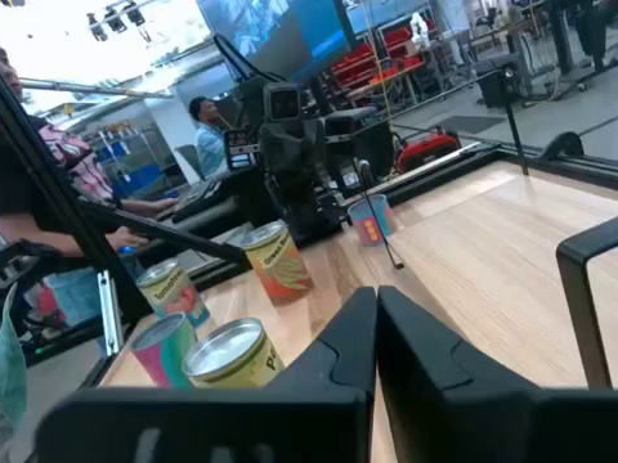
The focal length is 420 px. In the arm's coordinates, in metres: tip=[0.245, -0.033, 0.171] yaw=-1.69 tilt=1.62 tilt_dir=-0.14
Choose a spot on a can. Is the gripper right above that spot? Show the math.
Can: pixel (233, 360)
Going straight down, the gripper lands: below the image
Gap right in the image ≈ -0.127 m
Gap up in the image ≈ 0.157 m
Image right, in the arm's axes = (cos(yaw), sin(yaw)) = (cos(-1.69), sin(-1.69)) = (-0.119, -0.993)
Image up, in the arm's axes = (-sin(yaw), cos(yaw)) = (0.993, -0.119)
Move = gap right * image right + gap up * image up = -0.127 * (-0.119, -0.993) + 0.157 * (0.993, -0.119) = (0.171, 0.107) m
Goal = tip + move = (0.245, -0.033) + (0.171, 0.107) = (0.416, 0.074) m
Distance to move = sqrt(0.171^2 + 0.107^2) = 0.202 m
Lined up (within 0.02 m)? 0.202 >= 0.02, so no
